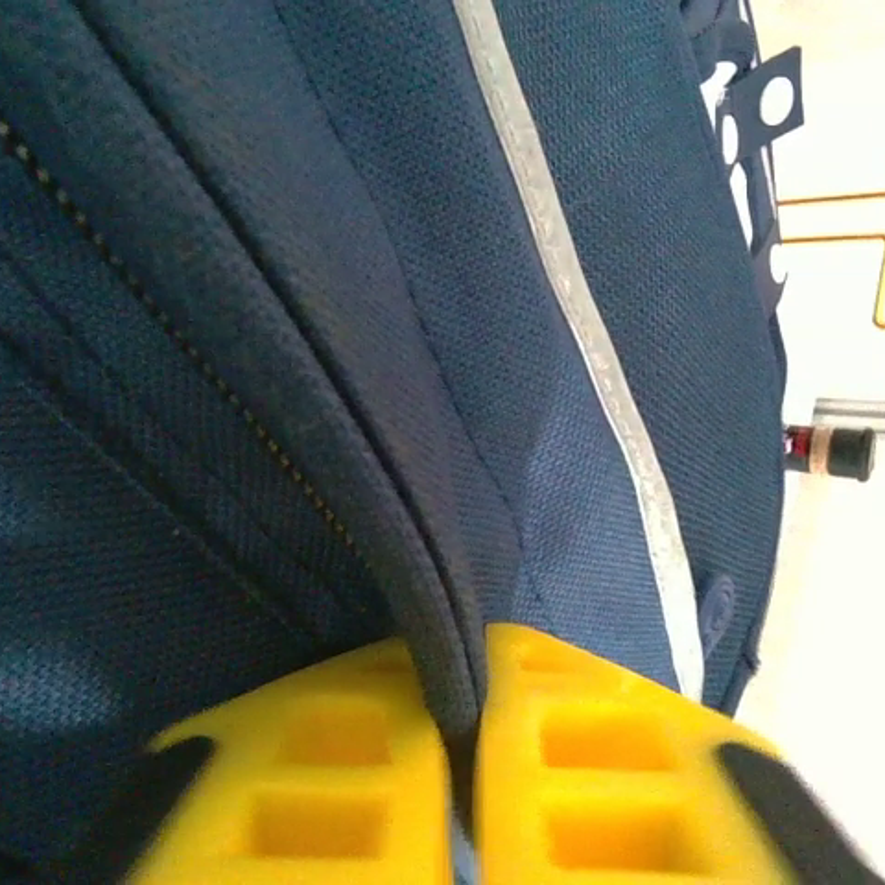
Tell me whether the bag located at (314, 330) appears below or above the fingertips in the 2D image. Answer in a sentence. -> The bag located at (314, 330) appears above the fingertips in the 2D image.
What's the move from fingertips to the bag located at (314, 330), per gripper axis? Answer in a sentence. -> The bag is 0.5 inches to the left, 2.0 inches up and 0.4 inches back.
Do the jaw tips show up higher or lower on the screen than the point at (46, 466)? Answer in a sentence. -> In the photo, the jaw tips appear lower than the point at (46, 466).
